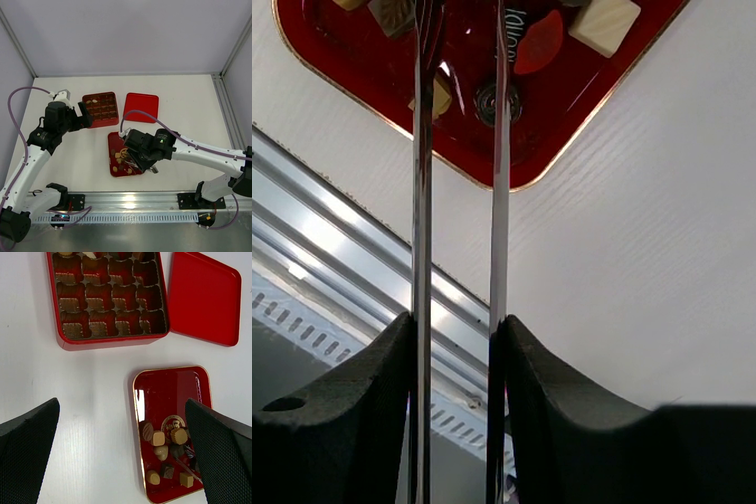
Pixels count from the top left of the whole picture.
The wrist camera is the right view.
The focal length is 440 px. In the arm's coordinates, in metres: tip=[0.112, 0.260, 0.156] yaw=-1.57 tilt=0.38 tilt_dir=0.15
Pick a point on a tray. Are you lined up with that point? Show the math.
Tray: pixel (554, 123)
Going straight down, the gripper lands at: (474, 187)
Error right in the picture ~ 0.045 m
Error up in the picture ~ 0.041 m
Picture right, in the arm's axes = (cos(yaw), sin(yaw)) = (cos(-1.57), sin(-1.57)) = (0.001, -1.000)
Picture up, in the arm's axes = (-sin(yaw), cos(yaw)) = (1.000, 0.001)
Move = error right * picture right + error up * picture up = 0.045 * (0.001, -1.000) + 0.041 * (1.000, 0.001) = (0.041, -0.045) m
Target = tip + move = (0.112, 0.260) + (0.041, -0.045) = (0.153, 0.215) m
Distance to move = sqrt(0.041**2 + (-0.045)**2) = 0.061 m
Lined up (within 0.02 m)? 0.061 >= 0.02, so no
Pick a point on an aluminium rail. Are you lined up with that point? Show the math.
Aluminium rail: pixel (275, 212)
Going straight down, the gripper lands at: (474, 187)
Error right in the picture ~ -0.134 m
Error up in the picture ~ -0.021 m
Picture right, in the arm's axes = (cos(yaw), sin(yaw)) = (cos(-1.57), sin(-1.57)) = (0.001, -1.000)
Picture up, in the arm's axes = (-sin(yaw), cos(yaw)) = (1.000, 0.001)
Move = error right * picture right + error up * picture up = -0.134 * (0.001, -1.000) + (-0.021) * (1.000, 0.001) = (-0.021, 0.134) m
Target = tip + move = (0.112, 0.260) + (-0.021, 0.134) = (0.091, 0.394) m
Distance to move = sqrt((-0.021)**2 + 0.134**2) = 0.136 m
Lined up (within 0.02 m)? 0.136 >= 0.02, so no
